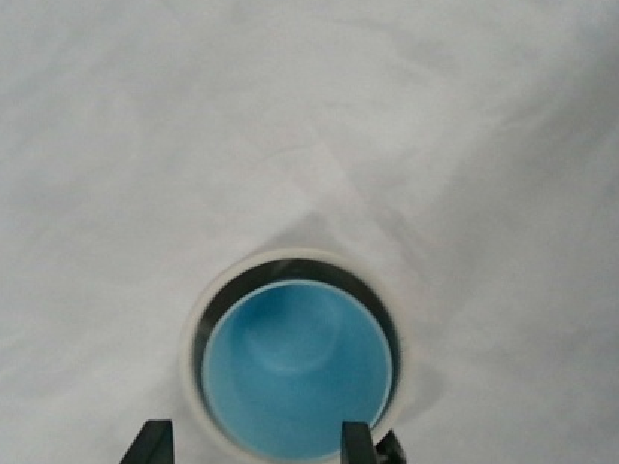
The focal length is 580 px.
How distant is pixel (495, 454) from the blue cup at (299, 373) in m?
I'd say 0.118 meters.
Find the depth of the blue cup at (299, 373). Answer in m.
The camera is 0.290 meters from the blue cup at (299, 373).
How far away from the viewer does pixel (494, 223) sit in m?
0.317 meters, roughly.
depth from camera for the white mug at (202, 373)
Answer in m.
About 0.227 meters.
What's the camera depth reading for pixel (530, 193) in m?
Approximately 0.319 meters.
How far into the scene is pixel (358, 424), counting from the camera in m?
Estimated at 0.154 meters.
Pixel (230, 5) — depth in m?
It's 0.318 meters away.
